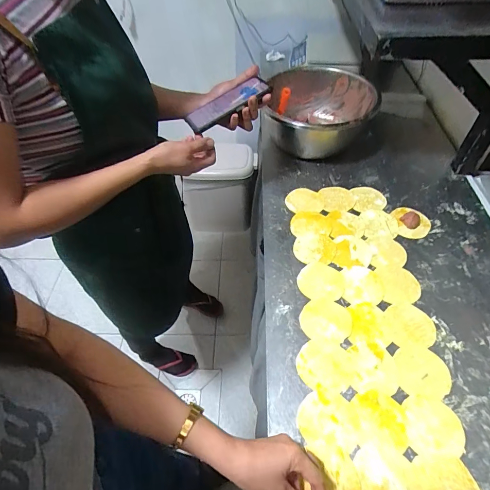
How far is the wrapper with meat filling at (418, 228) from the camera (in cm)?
68.5
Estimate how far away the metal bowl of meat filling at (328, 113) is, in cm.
83.0
